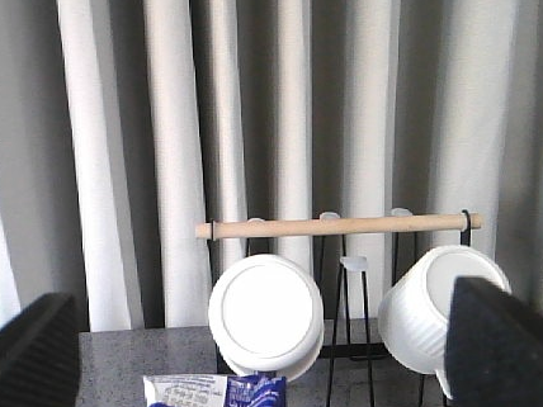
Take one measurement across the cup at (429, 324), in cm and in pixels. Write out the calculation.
Physical size ≈ 11.4 cm
Endpoints: (406, 367), (471, 249)
Size in the image = √((471 − 406)² + (367 − 249)²) = 135 px
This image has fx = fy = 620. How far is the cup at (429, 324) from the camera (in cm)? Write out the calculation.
Depth = focal length × physical size ÷ size in the image = 620 × 11.4 ÷ 135 = 52.4 cm
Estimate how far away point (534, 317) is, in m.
0.091
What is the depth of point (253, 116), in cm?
64.1
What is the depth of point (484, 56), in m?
0.612
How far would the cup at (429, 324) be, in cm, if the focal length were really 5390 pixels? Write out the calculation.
Depth = focal length × physical size ÷ size in the image = 5390 × 11.4 ÷ 135 = 455.2 cm
